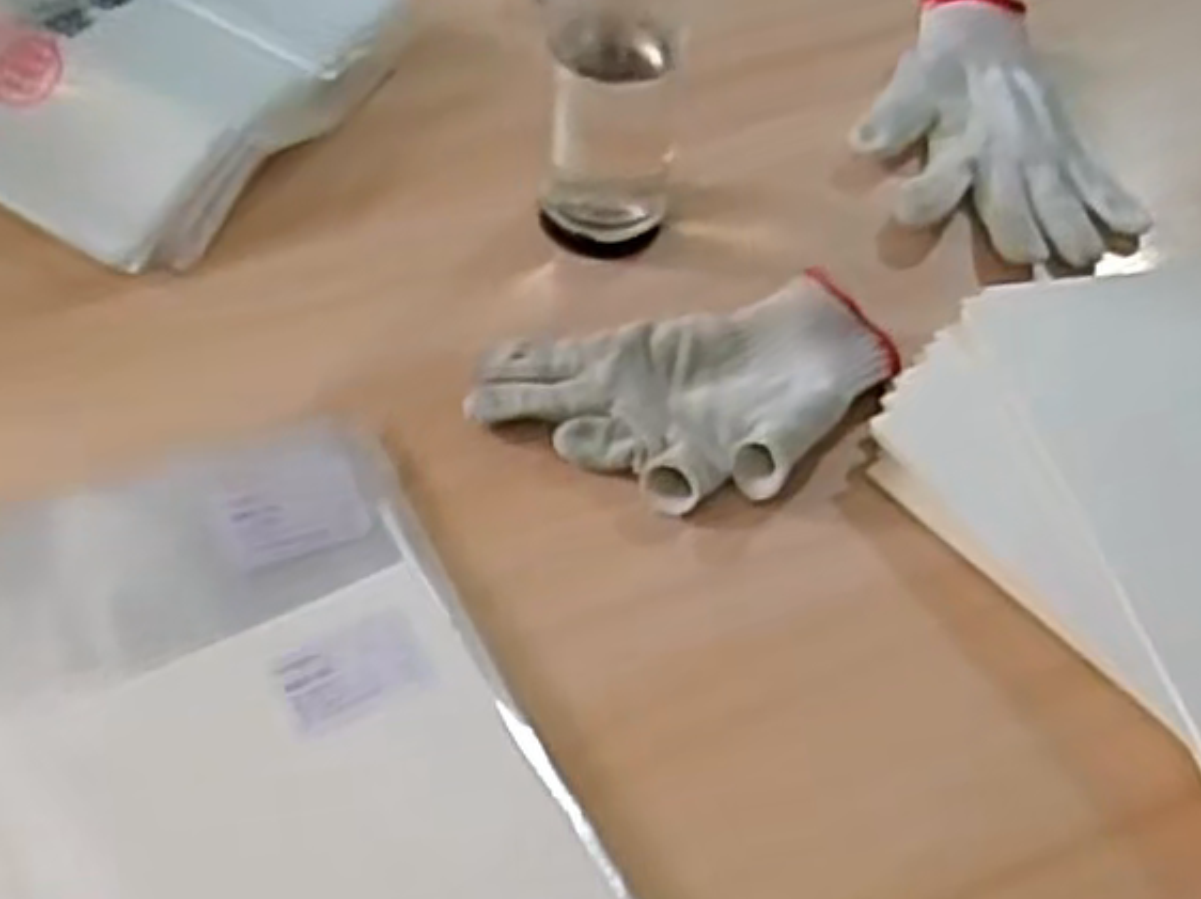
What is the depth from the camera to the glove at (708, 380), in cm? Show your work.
Edge pixels: (484, 427), (884, 331)
Real size across the line of sight ≈ 18.3 cm
Size in the image = √((884 - 484)² + (427 - 331)²) = 411 px
Focal length ≈ 1440 px
Depth = focal length × real size / size in the image = 1440 × 18.3 / 411 = 64.1 cm
